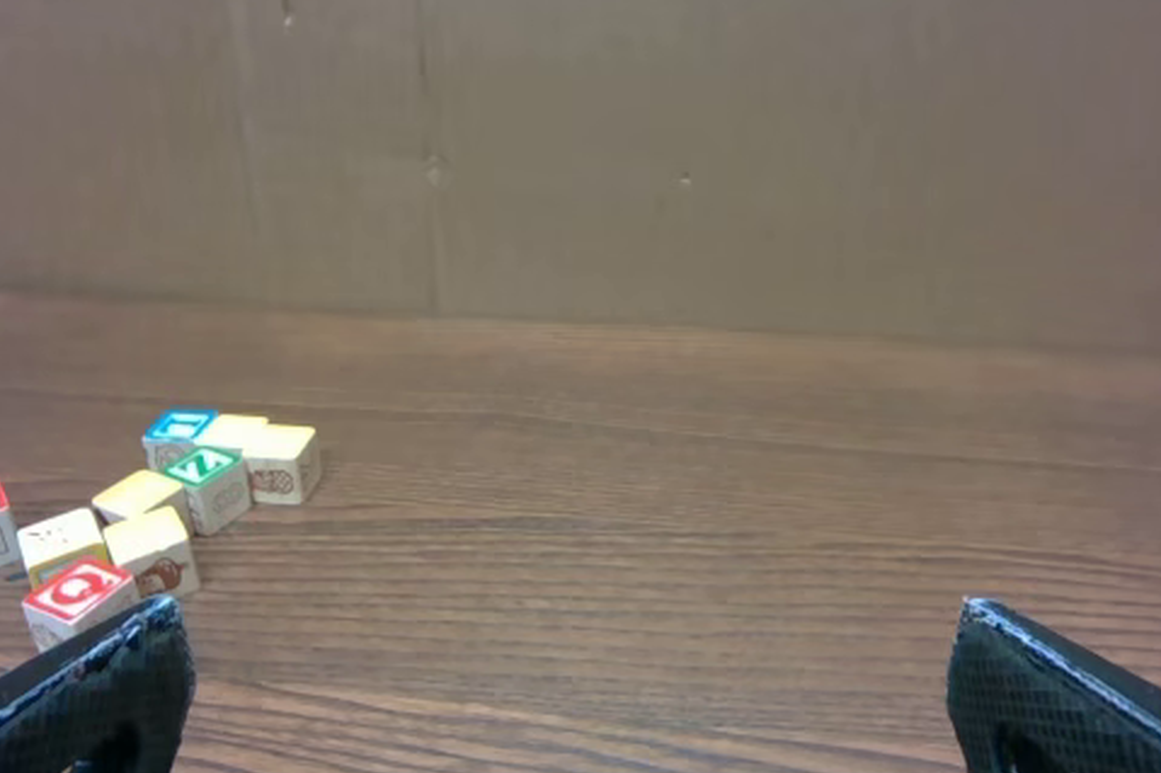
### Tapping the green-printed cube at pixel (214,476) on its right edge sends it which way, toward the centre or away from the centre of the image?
away from the centre

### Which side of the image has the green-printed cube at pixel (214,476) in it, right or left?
left

